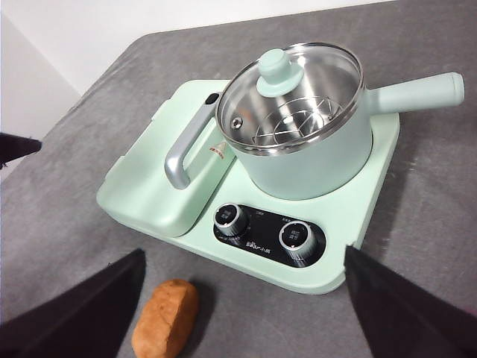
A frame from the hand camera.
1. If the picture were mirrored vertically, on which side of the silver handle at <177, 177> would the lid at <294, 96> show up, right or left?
right
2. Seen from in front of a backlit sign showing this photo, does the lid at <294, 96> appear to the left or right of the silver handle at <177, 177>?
right
